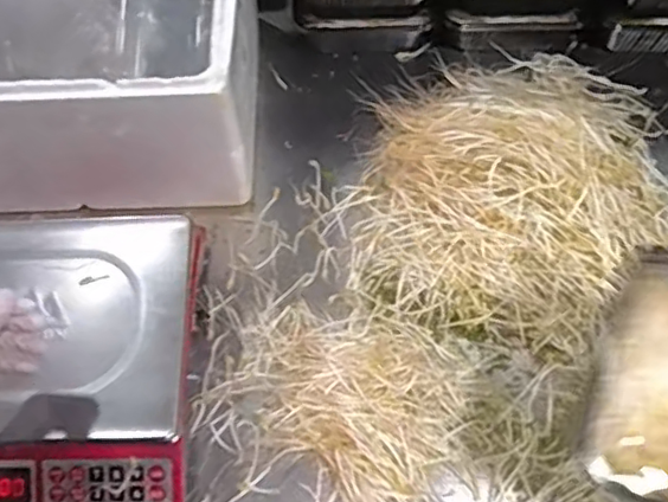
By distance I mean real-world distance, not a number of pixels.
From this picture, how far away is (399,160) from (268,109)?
0.687ft

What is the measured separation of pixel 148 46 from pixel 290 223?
26.5 cm

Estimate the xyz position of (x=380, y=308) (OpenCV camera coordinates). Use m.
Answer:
(0.049, 0.061, 0.739)

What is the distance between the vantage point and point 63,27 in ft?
2.347

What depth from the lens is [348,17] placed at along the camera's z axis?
0.861 meters

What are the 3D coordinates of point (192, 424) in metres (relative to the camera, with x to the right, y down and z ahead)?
(-0.144, 0.175, 0.692)

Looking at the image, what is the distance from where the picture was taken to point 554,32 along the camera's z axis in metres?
0.887

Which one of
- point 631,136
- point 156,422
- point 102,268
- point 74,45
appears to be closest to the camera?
point 156,422

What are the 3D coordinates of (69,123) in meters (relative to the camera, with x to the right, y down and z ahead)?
(-0.258, -0.124, 0.645)

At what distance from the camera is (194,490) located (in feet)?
2.191

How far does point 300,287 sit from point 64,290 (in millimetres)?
249

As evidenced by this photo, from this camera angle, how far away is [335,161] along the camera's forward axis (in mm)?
836

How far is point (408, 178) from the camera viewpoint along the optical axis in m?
0.788

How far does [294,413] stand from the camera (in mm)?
682

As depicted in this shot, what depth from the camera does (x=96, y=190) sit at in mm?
771

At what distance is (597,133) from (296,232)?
36.8cm

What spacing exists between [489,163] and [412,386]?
0.253 metres

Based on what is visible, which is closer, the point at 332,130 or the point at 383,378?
the point at 383,378

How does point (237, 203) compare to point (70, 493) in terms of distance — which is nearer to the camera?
point (70, 493)

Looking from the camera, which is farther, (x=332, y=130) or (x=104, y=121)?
(x=332, y=130)

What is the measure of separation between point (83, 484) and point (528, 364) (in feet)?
1.464

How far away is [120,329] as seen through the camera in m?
0.630

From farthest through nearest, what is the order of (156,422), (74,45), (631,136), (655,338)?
(631,136), (74,45), (156,422), (655,338)
